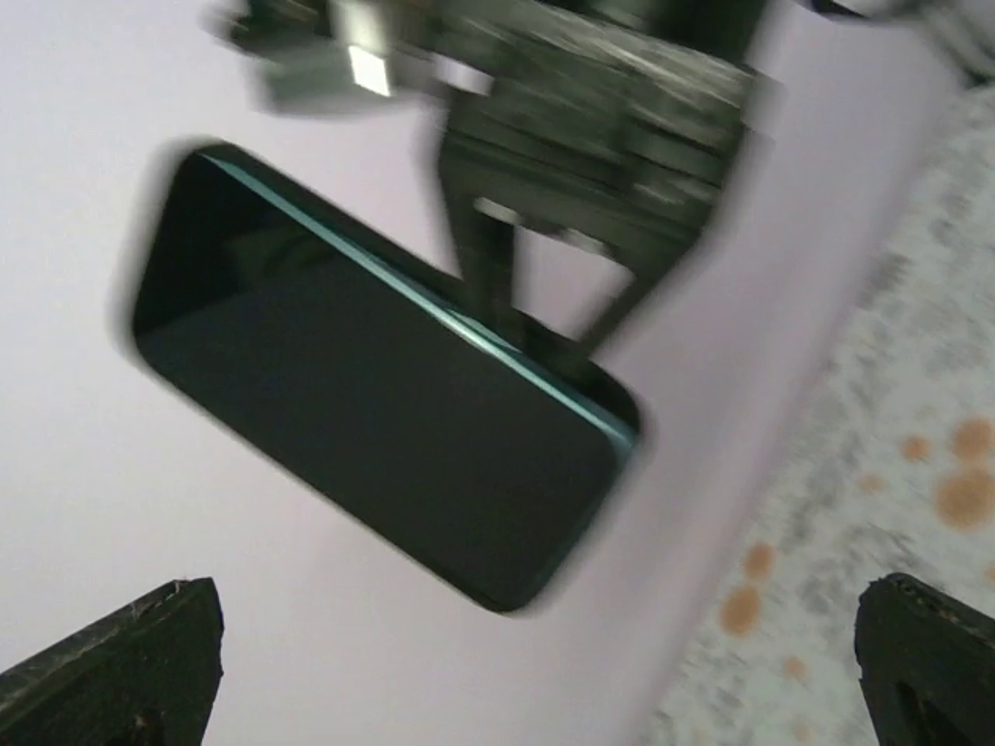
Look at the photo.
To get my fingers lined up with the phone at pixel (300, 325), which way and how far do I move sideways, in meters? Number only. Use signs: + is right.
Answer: -0.064
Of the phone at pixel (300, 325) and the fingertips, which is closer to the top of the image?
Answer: the phone at pixel (300, 325)
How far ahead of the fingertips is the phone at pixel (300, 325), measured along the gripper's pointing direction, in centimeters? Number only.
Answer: 9.9
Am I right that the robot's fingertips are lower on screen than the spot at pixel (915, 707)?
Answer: no
